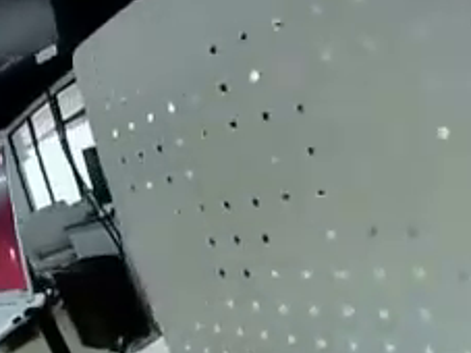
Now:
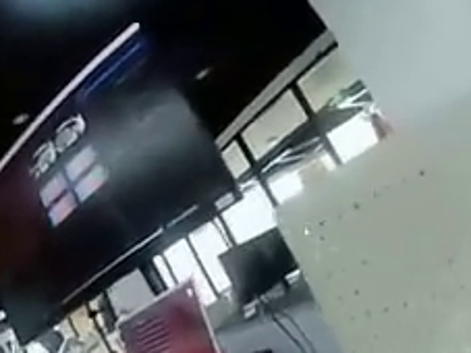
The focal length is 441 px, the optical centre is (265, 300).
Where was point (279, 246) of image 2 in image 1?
hidden
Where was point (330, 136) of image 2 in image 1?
hidden
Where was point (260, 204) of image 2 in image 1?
hidden
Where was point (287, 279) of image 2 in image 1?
hidden
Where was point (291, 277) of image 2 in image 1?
hidden
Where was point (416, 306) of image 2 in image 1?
[203, 176]
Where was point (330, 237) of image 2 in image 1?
[122, 83]
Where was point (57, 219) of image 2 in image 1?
out of view
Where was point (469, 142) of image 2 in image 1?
out of view
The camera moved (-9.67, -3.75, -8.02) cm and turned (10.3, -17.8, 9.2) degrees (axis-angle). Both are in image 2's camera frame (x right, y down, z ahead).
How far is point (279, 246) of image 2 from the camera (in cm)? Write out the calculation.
Match in image 1: hidden, so can't triangulate
Estimated depth ~ 319.5 cm
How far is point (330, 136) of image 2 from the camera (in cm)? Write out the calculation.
Match in image 1: hidden, so can't triangulate
Estimated depth ~ 398.1 cm
